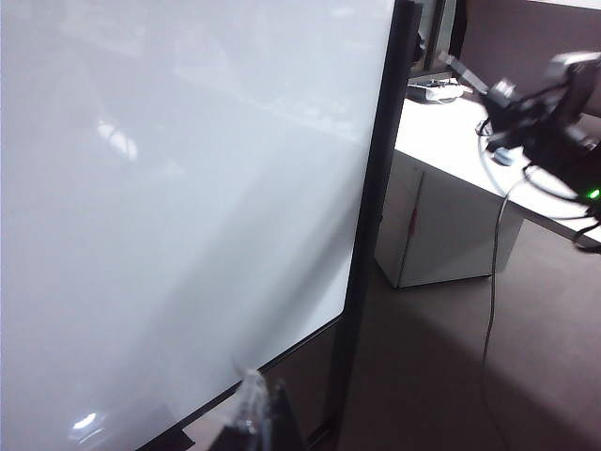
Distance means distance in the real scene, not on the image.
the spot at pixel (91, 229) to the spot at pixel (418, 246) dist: 150 centimeters
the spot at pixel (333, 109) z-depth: 49 centimeters
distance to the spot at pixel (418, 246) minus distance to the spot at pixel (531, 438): 42 centimeters
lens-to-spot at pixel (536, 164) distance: 50 centimeters
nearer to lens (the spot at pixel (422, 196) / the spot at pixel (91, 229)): The spot at pixel (91, 229)
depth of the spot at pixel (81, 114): 31 centimeters
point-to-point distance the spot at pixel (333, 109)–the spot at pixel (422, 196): 115 centimeters
